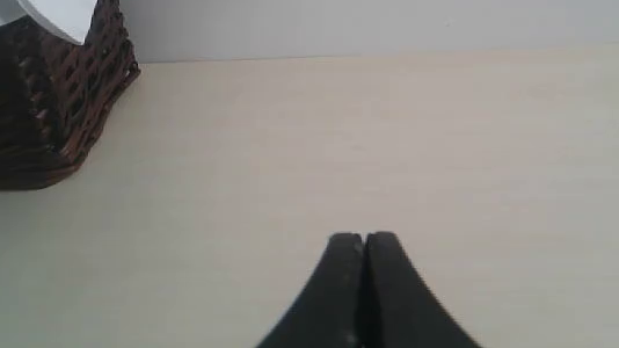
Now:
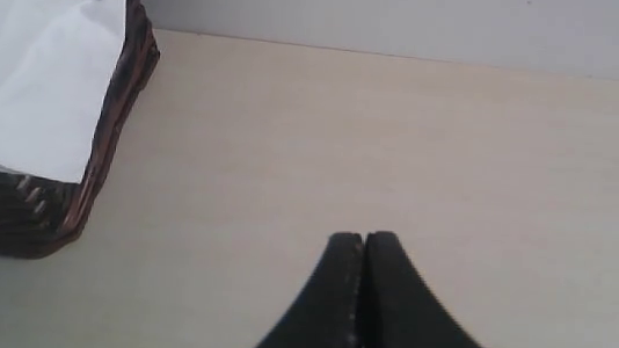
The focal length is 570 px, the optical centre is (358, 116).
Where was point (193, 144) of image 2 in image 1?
[170, 120]
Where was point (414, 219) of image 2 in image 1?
[359, 140]
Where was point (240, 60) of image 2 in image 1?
[208, 74]
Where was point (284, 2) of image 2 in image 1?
[239, 21]
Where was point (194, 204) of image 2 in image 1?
[172, 150]
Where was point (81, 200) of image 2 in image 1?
[78, 141]
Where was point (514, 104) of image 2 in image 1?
[435, 74]
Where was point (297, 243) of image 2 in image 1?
[261, 161]
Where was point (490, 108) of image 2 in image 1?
[416, 77]
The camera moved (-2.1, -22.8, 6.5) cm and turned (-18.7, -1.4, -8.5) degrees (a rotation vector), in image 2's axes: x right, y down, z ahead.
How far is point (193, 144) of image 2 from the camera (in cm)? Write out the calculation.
In image 1: (170, 120)
Lens distortion: small
Without the rotation = (170, 120) rotated by (18.7, 1.4, 8.5) degrees = (190, -100)
Disparity in y = -100 - 144 = -244 px
Pixels from centre = -100 - 116 = -216 px
Depth = (focal length * move down - pixels from centre * move ahead) / disparity = (570 * (-22.8) - (-216) * 6.5) / (-244) = (-12996 - (-1404)) / (-244) = -11592 / (-244) = 47.5 cm
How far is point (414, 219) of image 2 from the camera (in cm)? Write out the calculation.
In image 1: (359, 140)
Lens distortion: small
Without the rotation = (359, 140) rotated by (18.7, 1.4, 8.5) degrees = (384, -49)
Disparity in y = -49 - 219 = -268 px
Pixels from centre = -49 - 116 = -165 px
Depth = (focal length * move down - pixels from centre * move ahead) / disparity = (570 * (-22.8) - (-165) * 6.5) / (-268) = (-12996 - (-1072.5)) / (-268) = -11923.5 / (-268) = 44.5 cm
